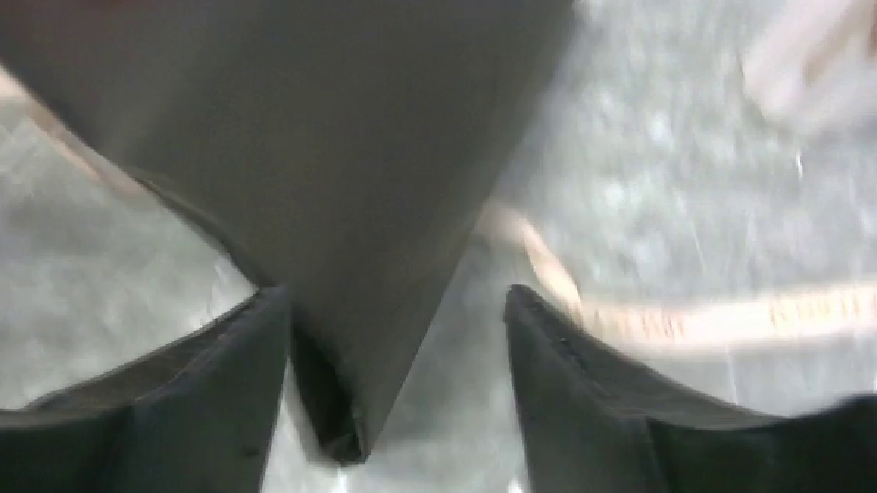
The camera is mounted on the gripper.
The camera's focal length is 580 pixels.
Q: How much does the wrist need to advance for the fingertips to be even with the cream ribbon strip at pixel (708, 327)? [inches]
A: 3.2
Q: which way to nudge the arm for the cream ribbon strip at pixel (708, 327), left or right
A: right
